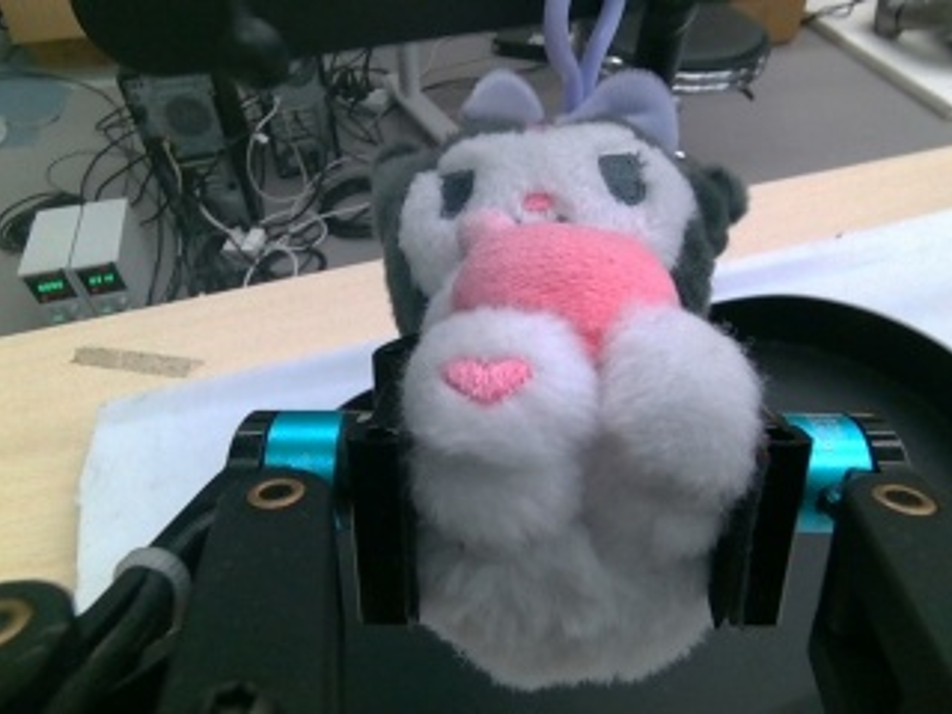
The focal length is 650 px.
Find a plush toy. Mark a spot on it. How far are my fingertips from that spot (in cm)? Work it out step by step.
Where the fingertips would meet: pixel (543, 399), depth ≈ 11.4 cm
Plush toy: pixel (581, 394), depth ≈ 6.8 cm
Ahead = object depth - fingertip depth = 6.8 - 11.4 = -4.6 cm
Right of the fingertips ≈ 0.0 cm
Down from the fingertips ≈ -0.4 cm
Distance = sqrt(ahead^2 + right^2 + down^2) = sqrt((-4.6)^2 + 0.0^2 + (-0.4)^2) = 4.6 cm
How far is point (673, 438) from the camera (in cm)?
6.5
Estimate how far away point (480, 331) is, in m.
0.072
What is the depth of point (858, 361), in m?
0.292
